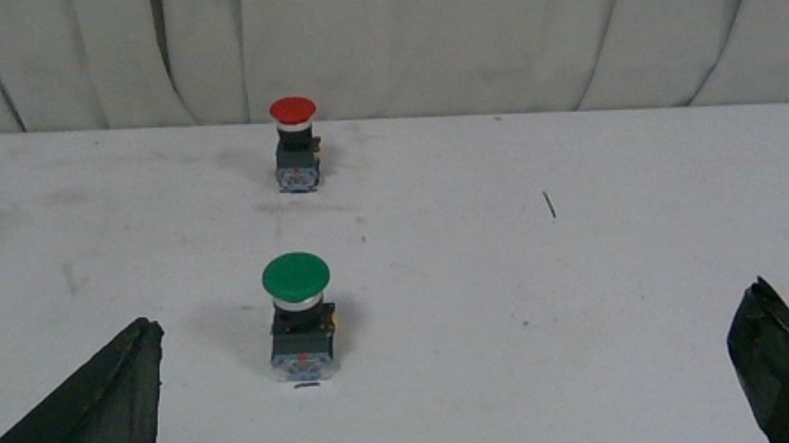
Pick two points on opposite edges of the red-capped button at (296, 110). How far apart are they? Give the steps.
Real size ≈ 3.6 cm
Opposite edges: (270, 110), (314, 110)
Size in the image = 314 - 270 = 44 px
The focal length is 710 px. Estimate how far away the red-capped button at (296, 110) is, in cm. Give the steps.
Distance from the camera = focal length * real size / size in the image = 710 * 3.6 / 44 = 58.1 cm
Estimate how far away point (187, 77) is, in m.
0.67
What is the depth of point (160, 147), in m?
0.68
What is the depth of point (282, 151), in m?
0.59
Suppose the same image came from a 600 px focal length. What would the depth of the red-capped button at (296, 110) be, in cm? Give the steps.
Distance from the camera = focal length * real size / size in the image = 600 * 3.6 / 44 = 49.1 cm
